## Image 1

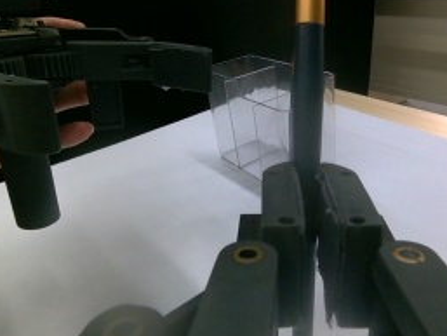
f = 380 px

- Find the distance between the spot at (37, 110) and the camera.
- Roughly 0.123m.
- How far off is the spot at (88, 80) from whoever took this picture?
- Roughly 0.223m.
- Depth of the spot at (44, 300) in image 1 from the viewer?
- Roughly 0.286m.
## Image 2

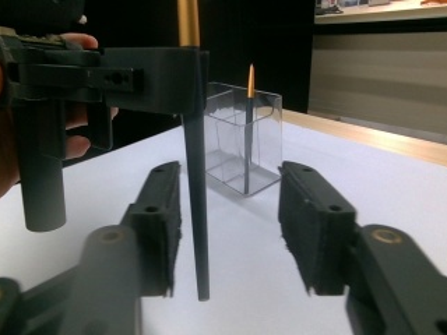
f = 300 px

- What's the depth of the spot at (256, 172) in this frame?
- Roughly 0.343m.
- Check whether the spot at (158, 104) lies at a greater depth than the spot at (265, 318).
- No.
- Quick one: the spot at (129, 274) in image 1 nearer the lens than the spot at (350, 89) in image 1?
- Yes.
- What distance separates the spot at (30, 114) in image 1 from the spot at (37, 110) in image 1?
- Roughly 0.002m.
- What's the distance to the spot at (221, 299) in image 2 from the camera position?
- Roughly 0.229m.
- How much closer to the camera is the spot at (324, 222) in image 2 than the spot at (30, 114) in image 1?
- 0.049m.
